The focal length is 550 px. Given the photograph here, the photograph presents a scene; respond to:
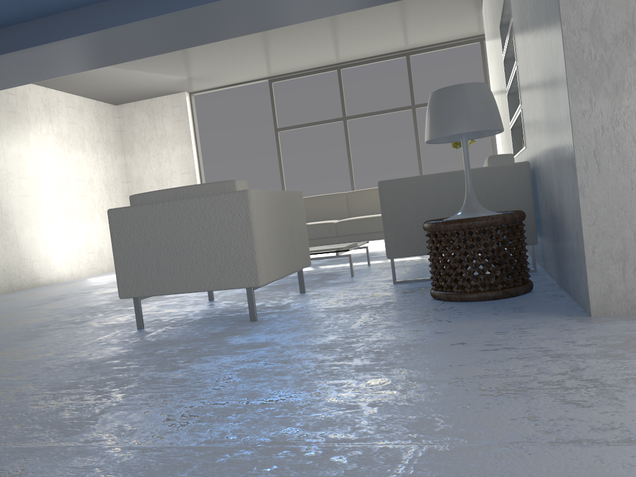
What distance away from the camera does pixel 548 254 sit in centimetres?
274

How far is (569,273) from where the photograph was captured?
7.08 feet

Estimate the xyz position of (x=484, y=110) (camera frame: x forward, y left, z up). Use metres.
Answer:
(2.33, -0.70, 0.54)

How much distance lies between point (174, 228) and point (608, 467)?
6.80 ft

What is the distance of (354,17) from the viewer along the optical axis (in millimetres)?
5885

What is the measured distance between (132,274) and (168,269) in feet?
0.64

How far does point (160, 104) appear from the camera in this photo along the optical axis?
8.27m

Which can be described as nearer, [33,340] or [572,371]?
[572,371]

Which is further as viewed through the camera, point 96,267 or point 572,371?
point 96,267

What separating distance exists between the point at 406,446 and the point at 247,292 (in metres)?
1.57

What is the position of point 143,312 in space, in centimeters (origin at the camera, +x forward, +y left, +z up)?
(326, 103, -44)

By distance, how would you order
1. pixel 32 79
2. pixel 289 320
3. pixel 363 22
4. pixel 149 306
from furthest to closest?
pixel 363 22
pixel 149 306
pixel 289 320
pixel 32 79

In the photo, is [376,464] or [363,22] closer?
[376,464]

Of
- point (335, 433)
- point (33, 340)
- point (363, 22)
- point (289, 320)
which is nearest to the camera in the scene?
point (335, 433)

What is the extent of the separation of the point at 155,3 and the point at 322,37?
6092 mm

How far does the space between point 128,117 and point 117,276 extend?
643 centimetres

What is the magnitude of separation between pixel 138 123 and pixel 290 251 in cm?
635

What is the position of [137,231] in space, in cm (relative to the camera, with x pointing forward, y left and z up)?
(260, 85, 3)

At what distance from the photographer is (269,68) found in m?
7.44

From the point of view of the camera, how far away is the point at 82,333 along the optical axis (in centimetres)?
273

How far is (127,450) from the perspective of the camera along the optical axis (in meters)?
1.15

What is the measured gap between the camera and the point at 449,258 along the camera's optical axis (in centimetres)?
237

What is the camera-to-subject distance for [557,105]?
2.01 m
